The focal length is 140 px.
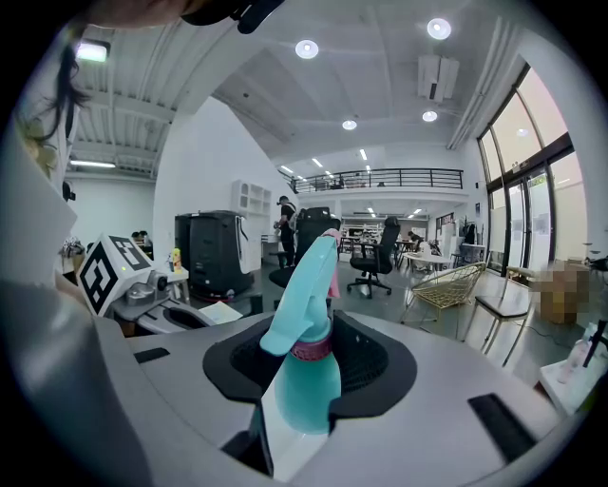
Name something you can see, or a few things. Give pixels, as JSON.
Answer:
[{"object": "teal spray bottle", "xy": [310, 380]}]

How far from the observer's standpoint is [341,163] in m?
6.03

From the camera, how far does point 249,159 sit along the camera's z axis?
2.86 metres

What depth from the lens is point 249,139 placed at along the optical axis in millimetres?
2783

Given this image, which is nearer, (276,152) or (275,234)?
(275,234)

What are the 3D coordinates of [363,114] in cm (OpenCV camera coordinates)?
(185.7, -434.0, 375.3)

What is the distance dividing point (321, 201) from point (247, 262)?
174.44 inches

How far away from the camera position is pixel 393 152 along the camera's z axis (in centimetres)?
458.8

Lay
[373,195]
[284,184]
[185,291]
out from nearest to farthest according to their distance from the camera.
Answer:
[185,291]
[284,184]
[373,195]

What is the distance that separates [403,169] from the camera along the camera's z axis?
435.3cm

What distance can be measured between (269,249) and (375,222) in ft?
15.35

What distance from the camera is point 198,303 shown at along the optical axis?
126.8 centimetres

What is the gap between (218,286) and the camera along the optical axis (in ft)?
4.52

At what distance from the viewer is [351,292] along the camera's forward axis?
187.7 cm

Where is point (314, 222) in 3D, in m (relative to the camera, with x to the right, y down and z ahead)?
(0.065, -0.210, 1.488)

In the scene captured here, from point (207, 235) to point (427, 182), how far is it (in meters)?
6.17

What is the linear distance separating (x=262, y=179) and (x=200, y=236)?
2426 mm

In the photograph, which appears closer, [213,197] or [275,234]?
[213,197]
